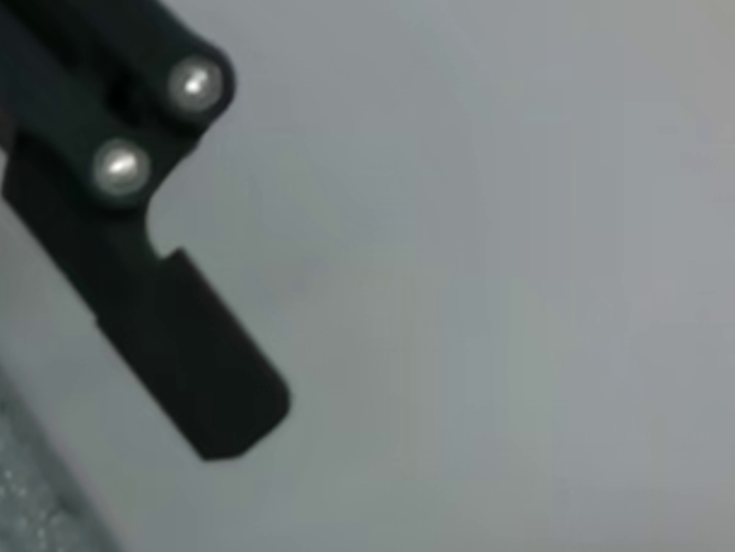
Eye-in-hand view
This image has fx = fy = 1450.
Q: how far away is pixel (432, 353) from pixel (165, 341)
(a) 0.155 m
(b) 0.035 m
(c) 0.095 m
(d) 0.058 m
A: c
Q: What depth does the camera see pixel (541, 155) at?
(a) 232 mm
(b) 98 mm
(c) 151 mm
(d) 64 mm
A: a
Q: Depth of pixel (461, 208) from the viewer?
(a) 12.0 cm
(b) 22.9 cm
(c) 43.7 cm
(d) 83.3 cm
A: b
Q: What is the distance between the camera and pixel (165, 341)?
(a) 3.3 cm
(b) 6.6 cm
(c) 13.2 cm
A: c
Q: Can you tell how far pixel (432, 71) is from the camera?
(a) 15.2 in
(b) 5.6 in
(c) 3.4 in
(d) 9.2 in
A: d
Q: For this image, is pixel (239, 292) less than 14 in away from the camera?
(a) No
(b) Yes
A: b
